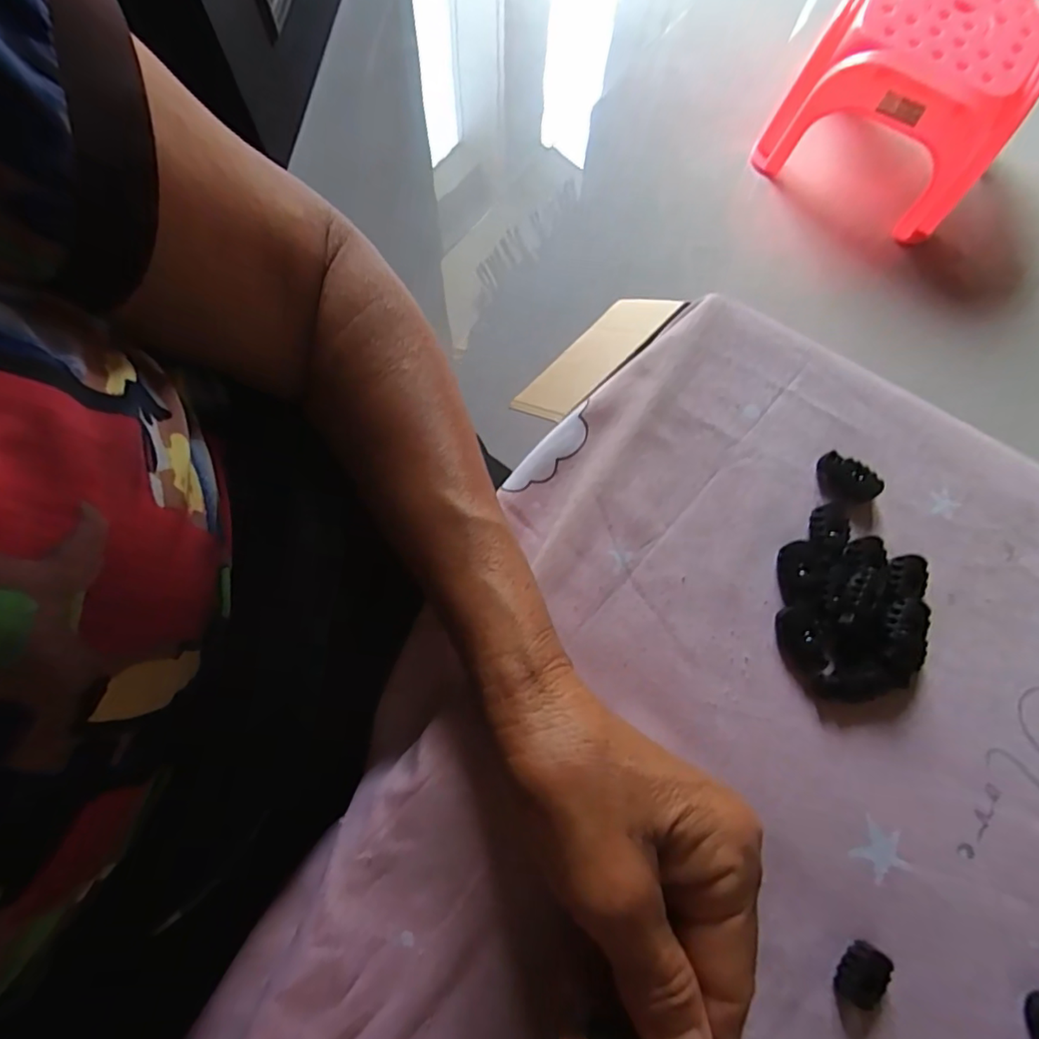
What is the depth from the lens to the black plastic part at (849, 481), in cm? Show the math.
Edges: (816, 465), (881, 494)
True span parallel to the image plane ≈ 3.3 cm
Span in pixels = √((881 − 816)² + (494 − 465)²) = 71 px
Focal length ≈ 550 px
Depth = focal length × true span / span in pixels = 550 × 3.3 / 71 = 25.6 cm
